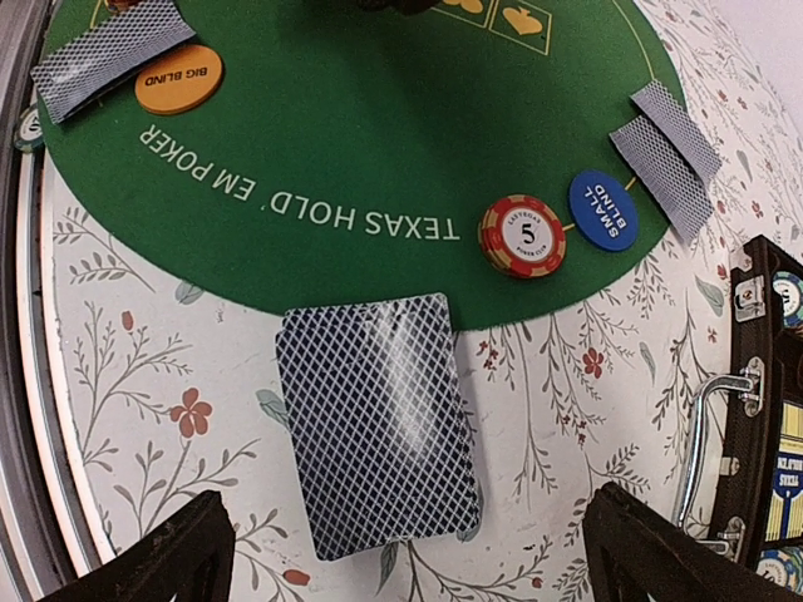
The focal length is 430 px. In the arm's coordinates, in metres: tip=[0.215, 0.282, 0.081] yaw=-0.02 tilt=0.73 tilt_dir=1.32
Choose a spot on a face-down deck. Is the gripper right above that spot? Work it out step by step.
Face-down deck: pixel (378, 420)
Where the gripper would land: (377, 482)
Gap right in the picture ~ 0.002 m
Gap up in the picture ~ 0.023 m
Picture right, in the arm's axes = (cos(yaw), sin(yaw)) = (cos(-0.02), sin(-0.02)) = (1.000, -0.020)
Picture up, in the arm's axes = (-sin(yaw), cos(yaw)) = (0.020, 1.000)
Move = gap right * picture right + gap up * picture up = 0.002 * (1.000, -0.020) + 0.023 * (0.020, 1.000) = (0.002, 0.023) m
Target = tip + move = (0.215, 0.282) + (0.002, 0.023) = (0.217, 0.305) m
Length of the move = sqrt(0.002**2 + 0.023**2) = 0.023 m
Lined up (within 0.02 m)? 0.023 >= 0.02, so no
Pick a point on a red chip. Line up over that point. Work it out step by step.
Red chip: pixel (523, 233)
Where the gripper would land: (377, 482)
Gap right in the picture ~ 0.067 m
Gap up in the picture ~ 0.102 m
Picture right, in the arm's axes = (cos(yaw), sin(yaw)) = (cos(-0.02), sin(-0.02)) = (1.000, -0.020)
Picture up, in the arm's axes = (-sin(yaw), cos(yaw)) = (0.020, 1.000)
Move = gap right * picture right + gap up * picture up = 0.067 * (1.000, -0.020) + 0.102 * (0.020, 1.000) = (0.069, 0.101) m
Target = tip + move = (0.215, 0.282) + (0.069, 0.101) = (0.284, 0.383) m
Length of the move = sqrt(0.069**2 + 0.101**2) = 0.122 m
Lined up before the move (within 0.02 m)? 0.122 >= 0.02, so no
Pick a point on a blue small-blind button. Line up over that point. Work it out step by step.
Blue small-blind button: pixel (602, 208)
Where the gripper would land: (377, 482)
Gap right in the picture ~ 0.124 m
Gap up in the picture ~ 0.128 m
Picture right, in the arm's axes = (cos(yaw), sin(yaw)) = (cos(-0.02), sin(-0.02)) = (1.000, -0.020)
Picture up, in the arm's axes = (-sin(yaw), cos(yaw)) = (0.020, 1.000)
Move = gap right * picture right + gap up * picture up = 0.124 * (1.000, -0.020) + 0.128 * (0.020, 1.000) = (0.127, 0.126) m
Target = tip + move = (0.215, 0.282) + (0.127, 0.126) = (0.342, 0.408) m
Length of the move = sqrt(0.127**2 + 0.126**2) = 0.179 m
Lined up before the move (within 0.02 m)? 0.179 >= 0.02, so no
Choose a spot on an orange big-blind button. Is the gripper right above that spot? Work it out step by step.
Orange big-blind button: pixel (180, 78)
Where the gripper would land: (377, 482)
Gap right in the picture ~ -0.104 m
Gap up in the picture ~ 0.187 m
Picture right, in the arm's axes = (cos(yaw), sin(yaw)) = (cos(-0.02), sin(-0.02)) = (1.000, -0.020)
Picture up, in the arm's axes = (-sin(yaw), cos(yaw)) = (0.020, 1.000)
Move = gap right * picture right + gap up * picture up = -0.104 * (1.000, -0.020) + 0.187 * (0.020, 1.000) = (-0.100, 0.189) m
Target = tip + move = (0.215, 0.282) + (-0.100, 0.189) = (0.115, 0.471) m
Length of the move = sqrt((-0.100)**2 + 0.189**2) = 0.214 m
Lined up (within 0.02 m)? 0.214 >= 0.02, so no
